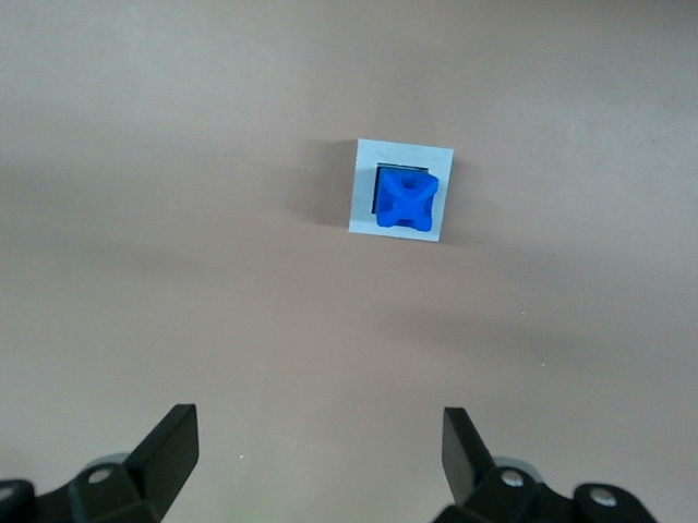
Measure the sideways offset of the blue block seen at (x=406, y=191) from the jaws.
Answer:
right by 52 millimeters
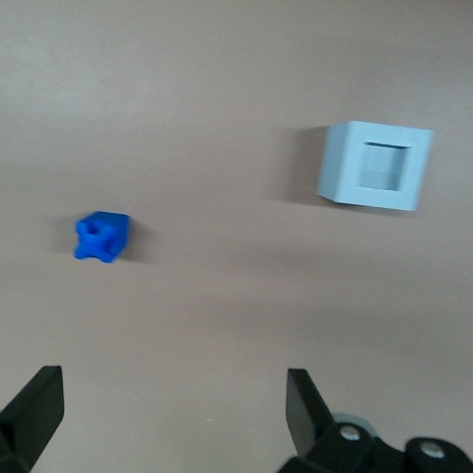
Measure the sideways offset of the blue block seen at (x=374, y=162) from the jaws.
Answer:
right by 202 millimeters
